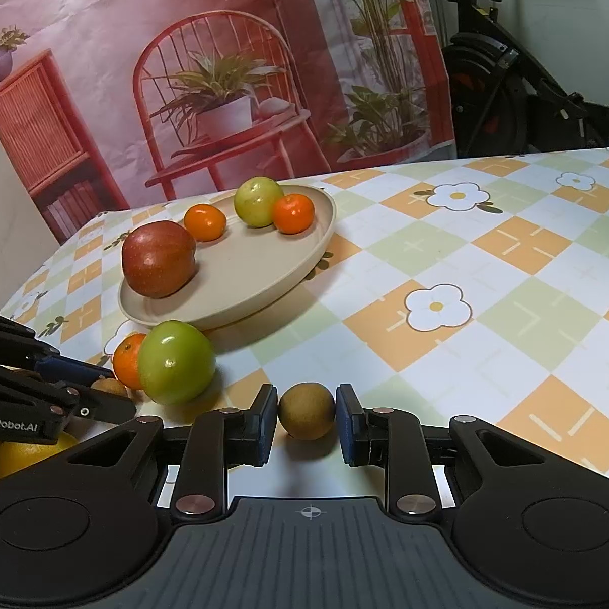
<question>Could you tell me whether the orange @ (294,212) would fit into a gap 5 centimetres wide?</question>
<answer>Yes.</answer>
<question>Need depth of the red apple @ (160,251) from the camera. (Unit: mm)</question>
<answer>281 millimetres.</answer>
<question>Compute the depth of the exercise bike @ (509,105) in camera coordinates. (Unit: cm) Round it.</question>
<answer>92 centimetres.</answer>
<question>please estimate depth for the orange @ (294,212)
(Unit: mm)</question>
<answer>309 millimetres.</answer>
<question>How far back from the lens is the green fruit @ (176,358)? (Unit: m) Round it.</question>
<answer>0.19 metres.</answer>
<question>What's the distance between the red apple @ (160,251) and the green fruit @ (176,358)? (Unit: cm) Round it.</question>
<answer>12 centimetres.</answer>
